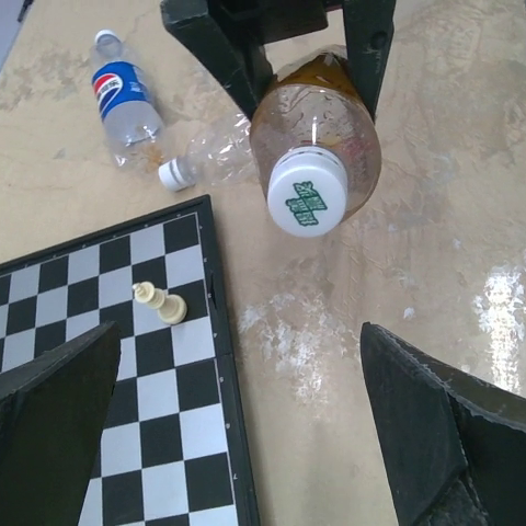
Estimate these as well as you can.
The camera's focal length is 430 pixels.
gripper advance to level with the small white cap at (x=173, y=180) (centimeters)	26.9
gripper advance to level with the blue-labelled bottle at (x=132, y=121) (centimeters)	33.8
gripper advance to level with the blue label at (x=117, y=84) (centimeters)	37.7
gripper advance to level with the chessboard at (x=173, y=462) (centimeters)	2.3
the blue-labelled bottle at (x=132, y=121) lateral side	left
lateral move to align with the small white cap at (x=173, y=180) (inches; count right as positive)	-3.1
